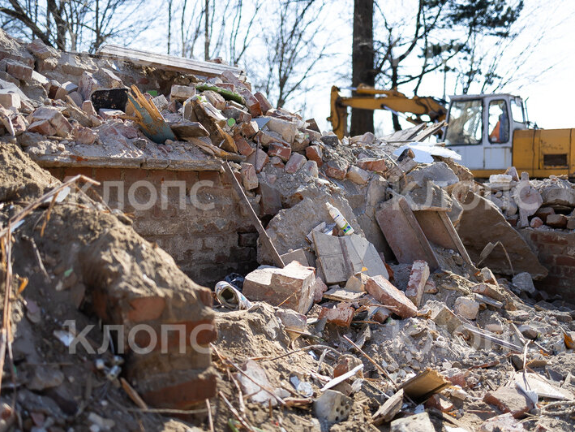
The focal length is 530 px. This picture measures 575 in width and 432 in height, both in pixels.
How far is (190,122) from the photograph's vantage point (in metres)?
5.51

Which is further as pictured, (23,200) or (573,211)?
(573,211)

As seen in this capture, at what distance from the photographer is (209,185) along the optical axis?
5.45m

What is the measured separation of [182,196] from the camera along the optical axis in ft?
17.2

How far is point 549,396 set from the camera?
4.28 m

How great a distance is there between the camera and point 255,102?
21.2ft

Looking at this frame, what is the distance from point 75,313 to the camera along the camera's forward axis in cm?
245

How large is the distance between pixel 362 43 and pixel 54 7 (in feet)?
26.1

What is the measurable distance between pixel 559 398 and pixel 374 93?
9246 millimetres

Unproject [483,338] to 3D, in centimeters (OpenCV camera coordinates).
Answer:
(194, 121, 517)

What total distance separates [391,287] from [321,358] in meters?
1.56

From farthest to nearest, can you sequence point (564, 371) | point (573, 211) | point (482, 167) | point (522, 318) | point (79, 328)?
point (482, 167)
point (573, 211)
point (522, 318)
point (564, 371)
point (79, 328)

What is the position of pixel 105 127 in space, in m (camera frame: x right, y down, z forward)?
(-1.73, -0.84, 5.07)

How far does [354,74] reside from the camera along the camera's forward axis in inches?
596

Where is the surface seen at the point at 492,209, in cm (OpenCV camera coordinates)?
(319, -11, 813)

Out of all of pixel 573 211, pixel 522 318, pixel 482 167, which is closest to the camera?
pixel 522 318

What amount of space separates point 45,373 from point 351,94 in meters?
11.5

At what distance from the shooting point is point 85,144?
4.75 meters

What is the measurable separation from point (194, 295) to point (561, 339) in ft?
14.9

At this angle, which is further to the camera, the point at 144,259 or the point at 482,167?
the point at 482,167

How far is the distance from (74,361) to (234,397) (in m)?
0.85

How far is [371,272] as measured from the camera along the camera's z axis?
559cm

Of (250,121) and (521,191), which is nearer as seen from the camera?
(250,121)
